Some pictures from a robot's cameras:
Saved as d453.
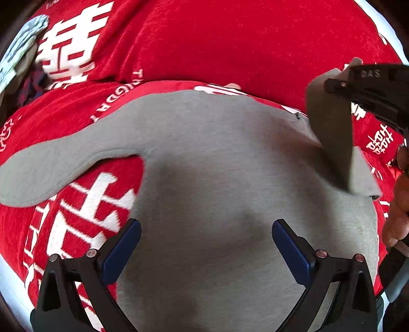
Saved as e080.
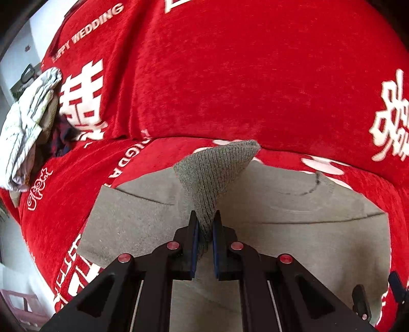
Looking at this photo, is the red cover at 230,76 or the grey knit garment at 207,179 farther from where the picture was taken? The red cover.
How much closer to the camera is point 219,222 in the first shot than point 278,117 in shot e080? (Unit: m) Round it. 0.09 m.
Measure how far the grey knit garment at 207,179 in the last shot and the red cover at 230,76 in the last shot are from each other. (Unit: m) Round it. Approximately 0.19 m.
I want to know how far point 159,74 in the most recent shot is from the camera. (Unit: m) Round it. Approximately 0.25 m.
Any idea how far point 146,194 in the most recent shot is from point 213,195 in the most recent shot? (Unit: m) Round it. Approximately 0.17 m.
